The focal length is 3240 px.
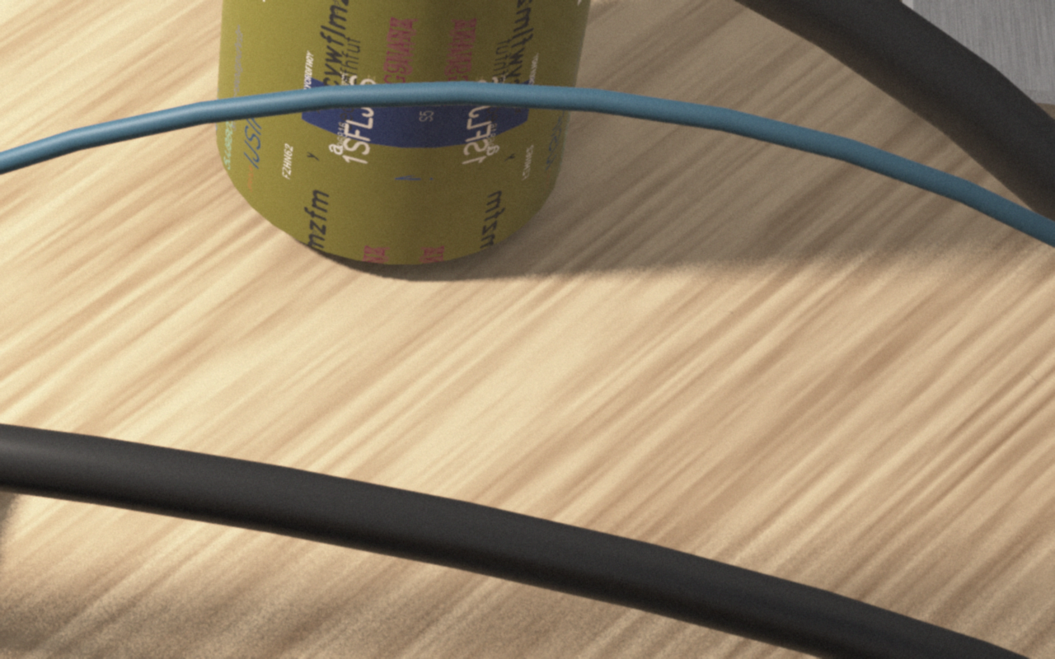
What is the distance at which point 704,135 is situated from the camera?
72.8cm

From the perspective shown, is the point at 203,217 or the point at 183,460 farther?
the point at 203,217

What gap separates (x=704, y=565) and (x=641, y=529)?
23.1cm

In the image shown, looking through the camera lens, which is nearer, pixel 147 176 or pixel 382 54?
pixel 382 54

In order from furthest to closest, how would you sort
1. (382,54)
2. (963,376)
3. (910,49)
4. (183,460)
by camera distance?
(963,376)
(382,54)
(910,49)
(183,460)

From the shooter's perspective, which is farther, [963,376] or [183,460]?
[963,376]

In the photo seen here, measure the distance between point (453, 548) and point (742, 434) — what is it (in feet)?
0.858

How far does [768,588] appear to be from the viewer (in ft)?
1.395

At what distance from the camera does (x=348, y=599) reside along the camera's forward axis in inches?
24.98

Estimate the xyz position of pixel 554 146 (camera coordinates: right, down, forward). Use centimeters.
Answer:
(0.6, -3.9, 68.7)

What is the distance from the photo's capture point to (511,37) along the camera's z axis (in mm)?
641

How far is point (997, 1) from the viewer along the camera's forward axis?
2.460 ft

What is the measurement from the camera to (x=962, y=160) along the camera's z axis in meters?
0.732

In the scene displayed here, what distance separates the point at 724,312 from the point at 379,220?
7.8 cm

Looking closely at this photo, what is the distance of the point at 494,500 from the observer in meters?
0.654

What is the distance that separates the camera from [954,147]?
28.91 inches

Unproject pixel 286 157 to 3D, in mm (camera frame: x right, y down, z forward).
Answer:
(-50, -36, 670)

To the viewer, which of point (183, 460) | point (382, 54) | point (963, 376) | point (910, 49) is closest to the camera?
point (183, 460)

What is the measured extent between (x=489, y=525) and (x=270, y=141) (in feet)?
0.870

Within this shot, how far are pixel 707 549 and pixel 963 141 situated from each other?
15.0cm

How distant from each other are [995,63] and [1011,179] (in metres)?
0.211

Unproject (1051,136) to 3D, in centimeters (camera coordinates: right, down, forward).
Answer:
(8.5, -3.2, 52.8)

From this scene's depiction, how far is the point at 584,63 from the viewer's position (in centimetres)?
73.8
